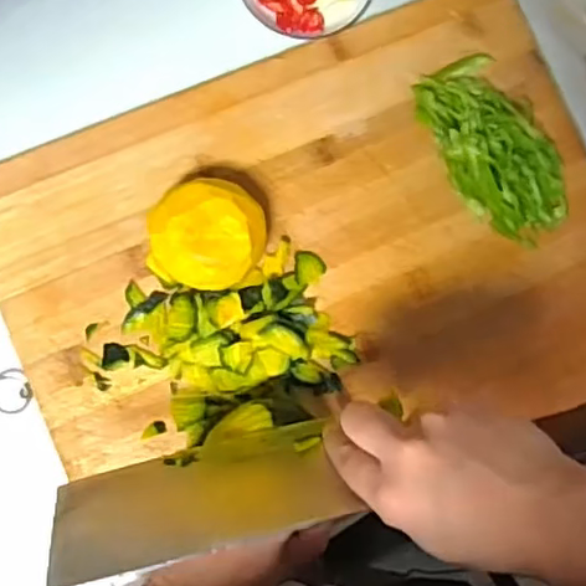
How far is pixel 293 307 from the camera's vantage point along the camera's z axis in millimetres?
500

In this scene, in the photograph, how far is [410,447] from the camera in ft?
1.14

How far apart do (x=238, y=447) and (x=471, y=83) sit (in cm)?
29.6

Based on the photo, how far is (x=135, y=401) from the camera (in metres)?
0.49

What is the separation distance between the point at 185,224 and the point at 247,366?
0.336ft

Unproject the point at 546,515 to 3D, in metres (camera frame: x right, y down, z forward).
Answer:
(0.110, 0.096, 0.324)

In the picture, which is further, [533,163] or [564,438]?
[533,163]

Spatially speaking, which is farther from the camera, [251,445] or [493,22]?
[493,22]

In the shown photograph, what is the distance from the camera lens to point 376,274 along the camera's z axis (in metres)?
0.51

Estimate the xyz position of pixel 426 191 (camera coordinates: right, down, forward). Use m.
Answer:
(0.093, -0.071, 0.514)

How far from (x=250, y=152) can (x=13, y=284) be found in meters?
0.18

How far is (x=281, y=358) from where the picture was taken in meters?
0.49

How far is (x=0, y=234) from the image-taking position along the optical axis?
0.49m

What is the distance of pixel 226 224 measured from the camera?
1.499 feet

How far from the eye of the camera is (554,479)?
1.082 ft

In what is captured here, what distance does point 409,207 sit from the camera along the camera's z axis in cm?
51.2

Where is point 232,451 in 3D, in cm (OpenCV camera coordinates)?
(-3.4, 9.0, 43.1)

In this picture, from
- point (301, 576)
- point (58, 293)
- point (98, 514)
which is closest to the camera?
point (98, 514)

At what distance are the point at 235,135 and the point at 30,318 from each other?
181mm

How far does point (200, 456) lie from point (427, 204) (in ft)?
0.75

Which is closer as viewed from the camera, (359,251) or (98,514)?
(98,514)

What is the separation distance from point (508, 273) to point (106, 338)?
27.6cm

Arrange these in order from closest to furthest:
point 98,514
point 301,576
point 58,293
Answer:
point 98,514 → point 58,293 → point 301,576
